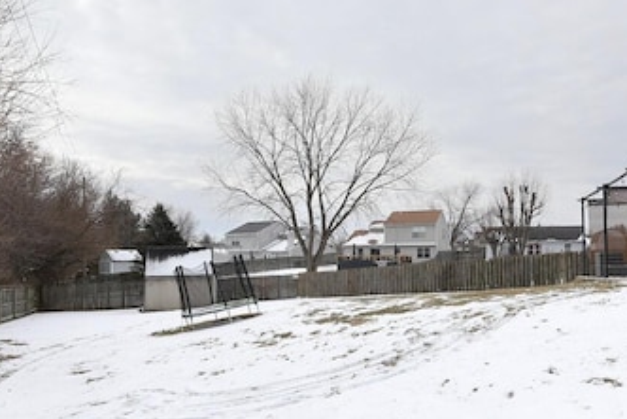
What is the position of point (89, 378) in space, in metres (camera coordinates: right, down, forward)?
(-3.65, 2.78, 10.29)

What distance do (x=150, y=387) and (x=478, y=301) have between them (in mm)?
6224

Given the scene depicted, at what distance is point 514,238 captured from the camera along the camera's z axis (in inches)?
1849

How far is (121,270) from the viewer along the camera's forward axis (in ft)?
172

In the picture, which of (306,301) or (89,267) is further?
(89,267)

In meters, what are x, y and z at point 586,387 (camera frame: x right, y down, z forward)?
(2.44, 1.60, 5.46)

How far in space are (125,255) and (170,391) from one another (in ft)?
152

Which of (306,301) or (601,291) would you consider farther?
(306,301)

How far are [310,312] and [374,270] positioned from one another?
7.76 metres

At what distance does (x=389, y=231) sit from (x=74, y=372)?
187 ft

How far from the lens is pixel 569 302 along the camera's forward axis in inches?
348

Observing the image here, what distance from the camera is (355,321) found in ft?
39.2

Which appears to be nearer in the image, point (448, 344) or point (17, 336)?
point (448, 344)

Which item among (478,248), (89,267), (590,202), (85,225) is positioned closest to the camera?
(590,202)

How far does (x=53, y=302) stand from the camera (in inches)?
1445

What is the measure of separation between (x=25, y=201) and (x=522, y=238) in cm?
3630

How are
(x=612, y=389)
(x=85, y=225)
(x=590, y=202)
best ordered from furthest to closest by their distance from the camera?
1. (x=85, y=225)
2. (x=590, y=202)
3. (x=612, y=389)

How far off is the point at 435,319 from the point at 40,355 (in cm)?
919

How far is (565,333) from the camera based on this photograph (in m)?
7.14

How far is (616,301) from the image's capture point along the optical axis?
27.1 feet

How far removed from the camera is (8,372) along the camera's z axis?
11.7 meters

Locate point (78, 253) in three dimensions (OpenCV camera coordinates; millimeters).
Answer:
(-13736, 2685, 37436)

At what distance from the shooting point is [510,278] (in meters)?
17.4
